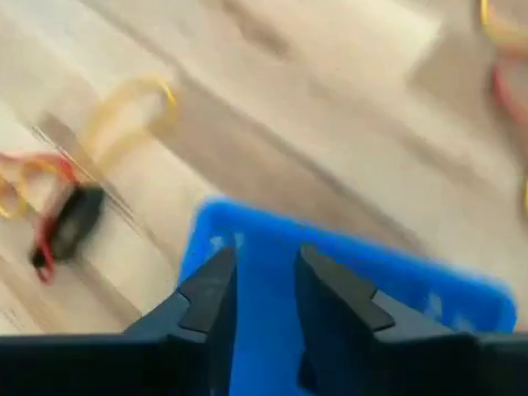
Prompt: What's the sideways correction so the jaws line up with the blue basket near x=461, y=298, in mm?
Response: right 66 millimetres

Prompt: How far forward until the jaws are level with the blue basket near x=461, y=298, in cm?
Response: ~0.5 centimetres

